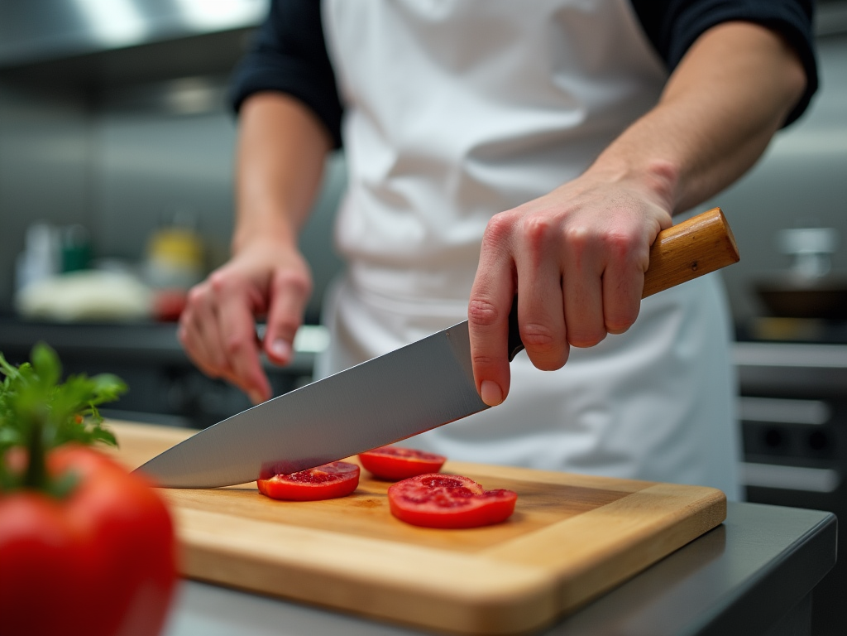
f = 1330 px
What distance separates the chef's knife from the camera, in centimetres?
Answer:
77.1 cm
Distance, the wooden knife handle at pixel <673, 258> to the tomato slice at pixel <449, 502>, in centimetres?
Answer:
17.2 cm
Compared with pixel <436, 53>, is the wooden knife handle at pixel <673, 258> farther from the camera? (Y/N)
Answer:
N
Distance between pixel <436, 53> and the chef's knife at pixel <392, 390> please
In centimetres, please.
Answer:
36.3 cm
